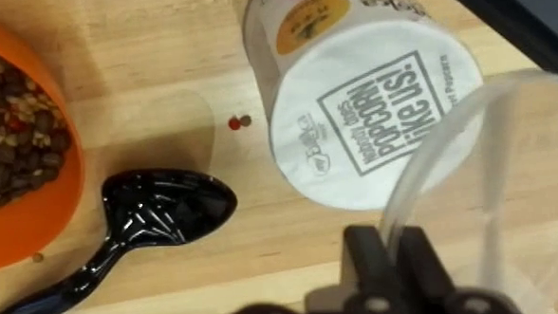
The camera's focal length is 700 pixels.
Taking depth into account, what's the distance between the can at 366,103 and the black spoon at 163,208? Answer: Around 0.143 m.
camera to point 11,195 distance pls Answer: Around 0.319 m.
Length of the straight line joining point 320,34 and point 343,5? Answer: Around 0.018 m.
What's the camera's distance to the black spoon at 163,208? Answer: Around 0.340 m.
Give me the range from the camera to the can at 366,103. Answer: Around 0.234 m.
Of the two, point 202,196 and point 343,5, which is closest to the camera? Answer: Point 343,5.
